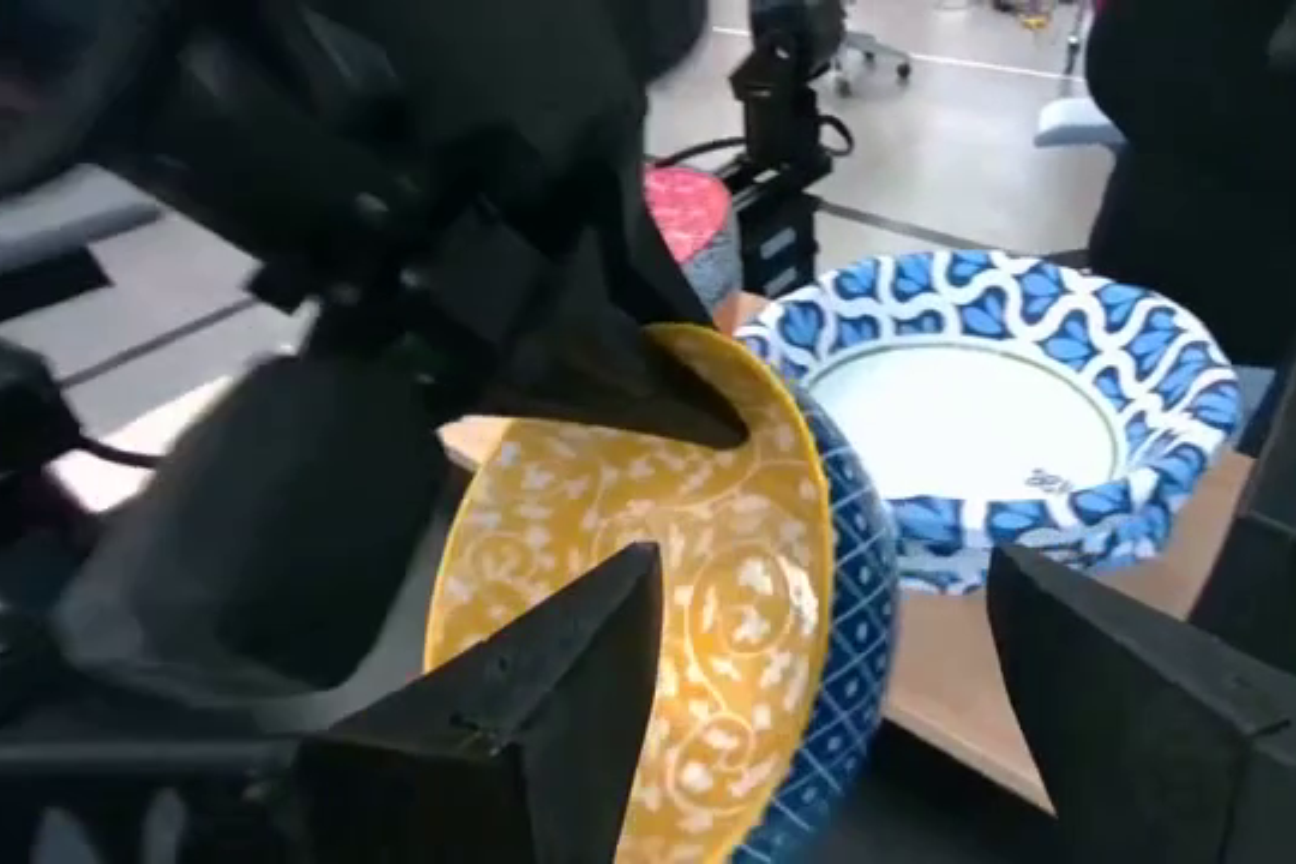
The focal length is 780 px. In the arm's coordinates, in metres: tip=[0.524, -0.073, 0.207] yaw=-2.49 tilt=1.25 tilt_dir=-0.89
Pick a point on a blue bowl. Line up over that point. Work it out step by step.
Blue bowl: pixel (850, 704)
Going straight down, the gripper lands at: (841, 717)
Error right in the picture ≈ 0.002 m
Error up in the picture ≈ 0.005 m
Picture right, in the arm's axes = (cos(yaw), sin(yaw)) = (cos(-2.49), sin(-2.49)) = (-0.795, -0.606)
Picture up, in the arm's axes = (-sin(yaw), cos(yaw)) = (0.606, -0.795)
Move = error right * picture right + error up * picture up = 0.002 * (-0.795, -0.606) + 0.005 * (0.606, -0.795) = (0.001, -0.005) m
New position = tip + move = (0.524, -0.073) + (0.001, -0.005) = (0.525, -0.078) m
Distance to move = sqrt(0.001^2 + (-0.005)^2) = 0.005 m
Lined up already (within 0.02 m)? 0.005 < 0.02, so yes
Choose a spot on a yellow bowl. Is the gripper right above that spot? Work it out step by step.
Yellow bowl: pixel (584, 490)
Going straight down, the gripper lands at: (841, 717)
Error right in the picture ≈ -0.061 m
Error up in the picture ≈ 0.078 m
Picture right, in the arm's axes = (cos(yaw), sin(yaw)) = (cos(-2.49), sin(-2.49)) = (-0.795, -0.606)
Picture up, in the arm's axes = (-sin(yaw), cos(yaw)) = (0.606, -0.795)
Move = error right * picture right + error up * picture up = -0.061 * (-0.795, -0.606) + 0.078 * (0.606, -0.795) = (0.096, -0.025) m
New position = tip + move = (0.524, -0.073) + (0.096, -0.025) = (0.620, -0.098) m
Distance to move = sqrt(0.096^2 + (-0.025)^2) = 0.099 m
Lined up (within 0.02 m)? 0.099 >= 0.02, so no
